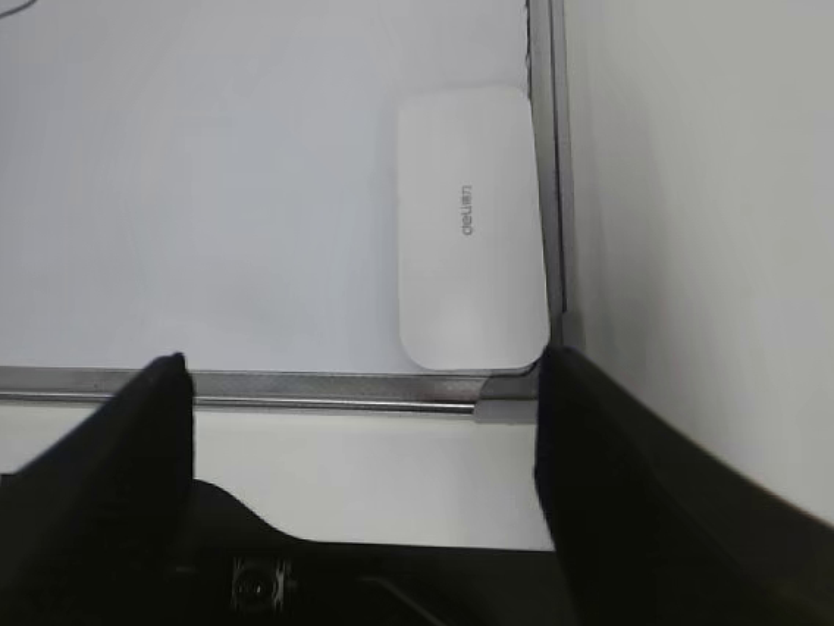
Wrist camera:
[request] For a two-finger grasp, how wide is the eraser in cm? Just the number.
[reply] 6.3
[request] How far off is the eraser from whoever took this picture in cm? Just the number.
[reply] 31.7
